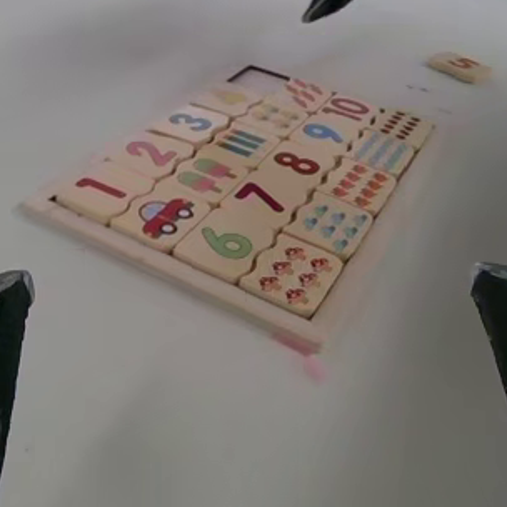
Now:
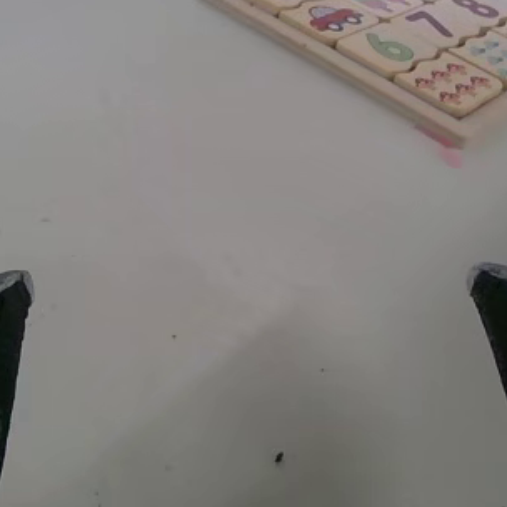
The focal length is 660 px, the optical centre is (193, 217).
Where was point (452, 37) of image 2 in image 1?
[284, 211]
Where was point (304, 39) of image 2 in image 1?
[140, 250]
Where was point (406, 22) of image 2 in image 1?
[236, 202]
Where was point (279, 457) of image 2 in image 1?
out of view
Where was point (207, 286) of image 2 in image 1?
out of view
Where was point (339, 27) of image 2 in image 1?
[173, 227]
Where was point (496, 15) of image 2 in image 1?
[317, 170]
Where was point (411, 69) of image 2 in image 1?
[252, 266]
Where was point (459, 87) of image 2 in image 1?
[302, 278]
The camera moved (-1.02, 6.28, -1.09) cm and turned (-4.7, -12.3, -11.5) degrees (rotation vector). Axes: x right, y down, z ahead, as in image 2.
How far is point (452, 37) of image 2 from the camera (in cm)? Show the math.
In image 1: (284, 211)
Lens distortion: small
Corrected for the turn = (284, 211) rotated by (4.7, 12.3, 11.5) degrees = (440, 189)
Shift in y = 189 − 37 = 152 px
Pixels from centre = 189 − 217 = -28 px
Depth = (focal length × move down − pixels from centre × move ahead) / shift = (660 × 6.28 − (-28) × (-1.09)) / 152 = (4144.8 − 30.52) / 152 = 4114.28 / 152 = 27.1 cm
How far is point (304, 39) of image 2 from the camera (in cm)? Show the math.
In image 1: (140, 250)
Lens distortion: small
Corrected for the turn = (140, 250) rotated by (4.7, 12.3, 11.5) degrees = (281, 199)
Shift in y = 199 − 39 = 160 px
Pixels from centre = 199 − 217 = -18 px
Depth = (focal length × move down − pixels from centre × move ahead) / shift = (660 × 6.28 − (-18) × (-1.09)) / 160 = (4144.8 − 19.62) / 160 = 4125.18 / 160 = 25.8 cm
